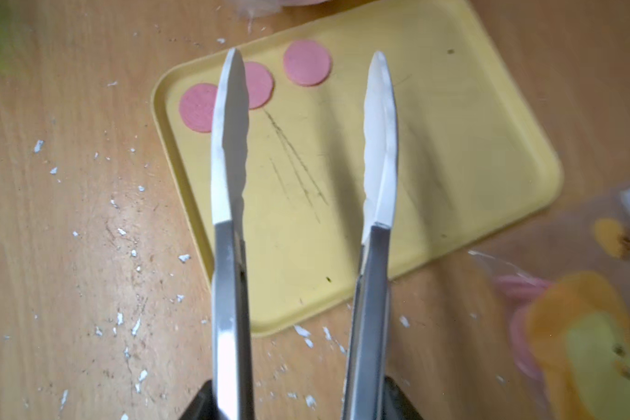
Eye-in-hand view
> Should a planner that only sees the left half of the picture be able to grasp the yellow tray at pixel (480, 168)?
No.
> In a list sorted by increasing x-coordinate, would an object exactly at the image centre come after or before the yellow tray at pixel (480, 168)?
Before.
